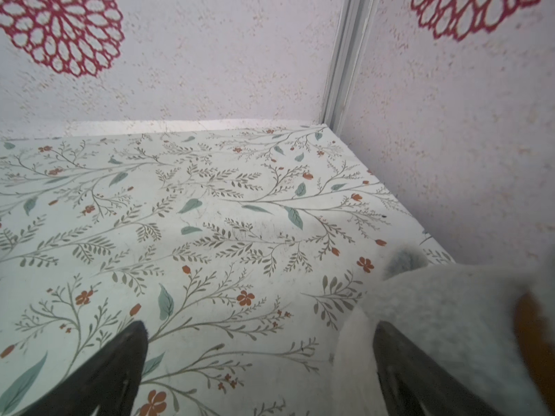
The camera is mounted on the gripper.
Which is closest to the camera between the grey husky plush @ <471, 324> and the spot at <485, 227>?
The grey husky plush @ <471, 324>.
If you stretched a string from the grey husky plush @ <471, 324> straight to the spot at <131, 35>, how long would it be?
49.8 cm.
Find the depth of the spot at <217, 280>.
21.8 cm.
Camera distance of the spot at <0, 195>?
25.9 cm.
At what distance from the camera does the spot at <131, 35> appear?
35.0 cm.
